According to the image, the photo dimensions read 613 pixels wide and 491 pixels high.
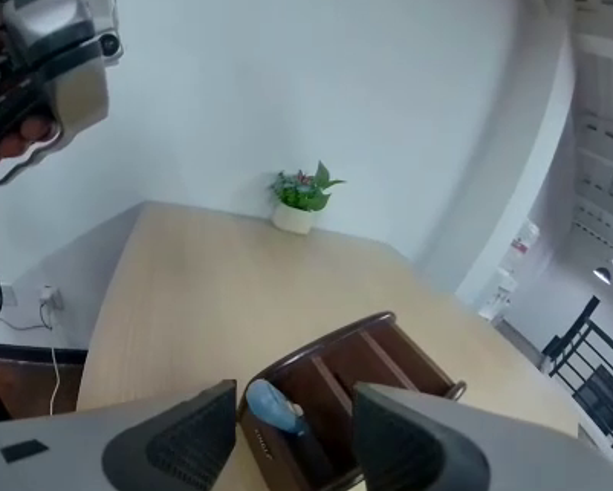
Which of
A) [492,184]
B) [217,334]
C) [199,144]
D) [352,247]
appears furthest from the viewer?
[492,184]

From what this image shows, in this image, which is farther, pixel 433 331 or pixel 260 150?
pixel 260 150

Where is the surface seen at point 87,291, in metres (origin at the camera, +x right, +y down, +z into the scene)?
(-0.725, 0.136, 0.574)

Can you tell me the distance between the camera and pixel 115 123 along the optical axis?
448mm

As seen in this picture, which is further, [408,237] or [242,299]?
[408,237]

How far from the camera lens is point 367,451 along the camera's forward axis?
79 millimetres

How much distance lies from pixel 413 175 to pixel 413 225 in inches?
11.00

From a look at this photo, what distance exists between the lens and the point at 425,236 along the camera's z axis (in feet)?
4.07

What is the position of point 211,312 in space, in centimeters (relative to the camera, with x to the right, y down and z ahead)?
(-12.9, 9.1, 29.1)

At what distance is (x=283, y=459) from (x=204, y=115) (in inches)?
27.64

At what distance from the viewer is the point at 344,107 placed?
70.4 centimetres

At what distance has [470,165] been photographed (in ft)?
3.71

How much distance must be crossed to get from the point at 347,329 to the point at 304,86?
27.41 inches

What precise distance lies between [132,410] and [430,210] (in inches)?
52.33

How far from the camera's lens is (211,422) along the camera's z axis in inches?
2.97

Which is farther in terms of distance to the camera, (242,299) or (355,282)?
(355,282)

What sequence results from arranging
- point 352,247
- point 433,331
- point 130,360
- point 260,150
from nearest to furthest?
point 130,360, point 433,331, point 260,150, point 352,247

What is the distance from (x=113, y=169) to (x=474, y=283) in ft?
6.01

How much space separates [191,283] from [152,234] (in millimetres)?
175

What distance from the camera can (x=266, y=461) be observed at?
0.13m

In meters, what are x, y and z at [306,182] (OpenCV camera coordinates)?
(0.001, -0.186, 0.679)

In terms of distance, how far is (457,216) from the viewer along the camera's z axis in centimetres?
121.9

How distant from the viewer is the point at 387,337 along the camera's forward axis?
0.665ft
